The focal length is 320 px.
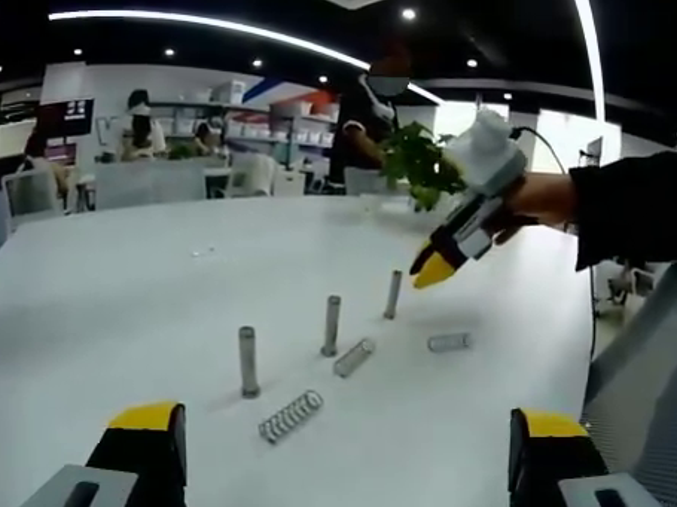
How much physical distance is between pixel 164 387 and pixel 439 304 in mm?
350

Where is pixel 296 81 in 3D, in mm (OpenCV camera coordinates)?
(-690, -2725, 4422)

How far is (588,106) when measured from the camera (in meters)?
3.10

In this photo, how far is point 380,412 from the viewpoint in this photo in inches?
8.44

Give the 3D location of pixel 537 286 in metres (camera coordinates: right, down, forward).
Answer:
(0.395, 0.063, 0.533)

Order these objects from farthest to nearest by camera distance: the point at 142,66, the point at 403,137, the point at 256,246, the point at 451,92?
the point at 451,92 > the point at 142,66 > the point at 403,137 > the point at 256,246

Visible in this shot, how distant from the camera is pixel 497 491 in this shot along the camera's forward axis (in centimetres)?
13.8

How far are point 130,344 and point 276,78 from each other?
4954 mm

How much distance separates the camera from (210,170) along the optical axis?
2.96 metres

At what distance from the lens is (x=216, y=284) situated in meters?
0.41

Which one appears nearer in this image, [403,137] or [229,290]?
[229,290]

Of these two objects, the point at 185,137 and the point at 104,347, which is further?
the point at 185,137

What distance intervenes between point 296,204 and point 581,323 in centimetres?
99.3

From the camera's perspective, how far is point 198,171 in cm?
119.2

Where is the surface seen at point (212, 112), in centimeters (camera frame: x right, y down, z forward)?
(-185.0, -204.7, 398.2)

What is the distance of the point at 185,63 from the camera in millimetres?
3515

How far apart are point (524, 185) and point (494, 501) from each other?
286 mm

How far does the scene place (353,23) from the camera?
3.17 meters

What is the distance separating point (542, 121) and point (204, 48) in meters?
5.10

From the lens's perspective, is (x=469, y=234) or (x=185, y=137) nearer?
(x=469, y=234)

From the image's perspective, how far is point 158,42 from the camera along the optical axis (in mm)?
3110

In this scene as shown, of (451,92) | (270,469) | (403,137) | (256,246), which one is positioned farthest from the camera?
(451,92)

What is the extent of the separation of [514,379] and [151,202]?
4.110 ft
